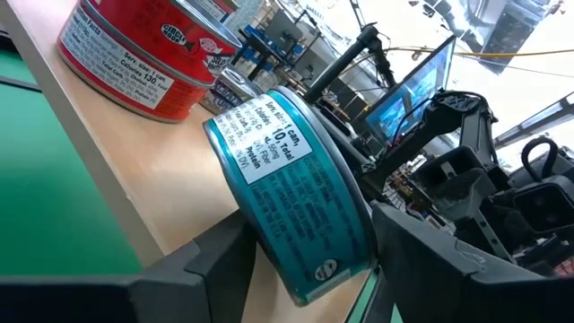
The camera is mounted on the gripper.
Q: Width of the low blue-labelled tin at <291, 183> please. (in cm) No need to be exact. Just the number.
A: 3
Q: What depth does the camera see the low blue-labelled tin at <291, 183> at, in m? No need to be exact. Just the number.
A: 0.09
